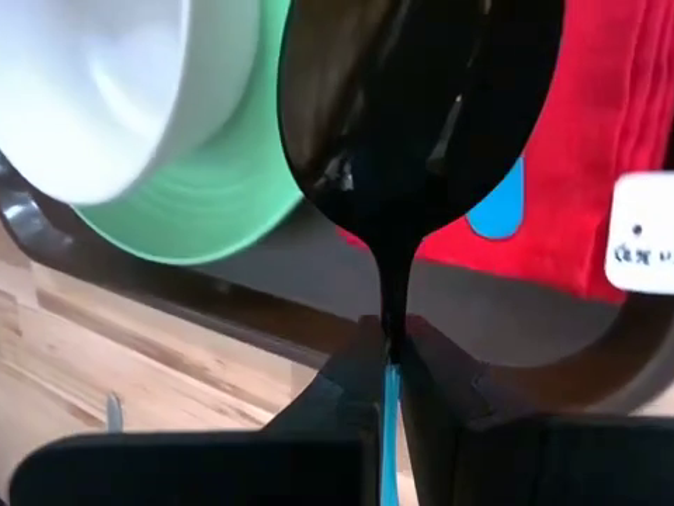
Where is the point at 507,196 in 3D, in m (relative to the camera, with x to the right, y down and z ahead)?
(0.064, -0.021, 0.171)

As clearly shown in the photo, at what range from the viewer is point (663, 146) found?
0.139 meters

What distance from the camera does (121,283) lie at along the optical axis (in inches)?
11.97

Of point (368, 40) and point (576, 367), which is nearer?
point (368, 40)

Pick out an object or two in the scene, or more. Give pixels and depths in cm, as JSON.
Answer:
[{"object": "blue-handled utensil", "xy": [499, 205], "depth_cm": 17.3}, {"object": "blue-handled spoon", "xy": [409, 155], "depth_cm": 8.8}]

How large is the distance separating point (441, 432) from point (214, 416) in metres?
0.281

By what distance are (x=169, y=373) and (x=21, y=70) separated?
0.209 m

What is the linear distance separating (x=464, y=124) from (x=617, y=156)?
9.0cm

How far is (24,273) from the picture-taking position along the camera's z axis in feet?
1.346

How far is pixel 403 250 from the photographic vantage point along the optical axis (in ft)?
0.310

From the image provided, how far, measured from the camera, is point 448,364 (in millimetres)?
76

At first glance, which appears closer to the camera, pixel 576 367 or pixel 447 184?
pixel 447 184

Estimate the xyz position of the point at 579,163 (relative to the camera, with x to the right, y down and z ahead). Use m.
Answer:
(0.083, -0.030, 0.153)

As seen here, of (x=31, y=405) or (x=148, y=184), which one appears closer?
(x=148, y=184)

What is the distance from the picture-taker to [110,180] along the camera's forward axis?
18.8 cm

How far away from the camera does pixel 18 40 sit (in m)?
0.241

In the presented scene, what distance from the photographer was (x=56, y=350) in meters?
0.413

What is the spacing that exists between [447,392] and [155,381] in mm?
325
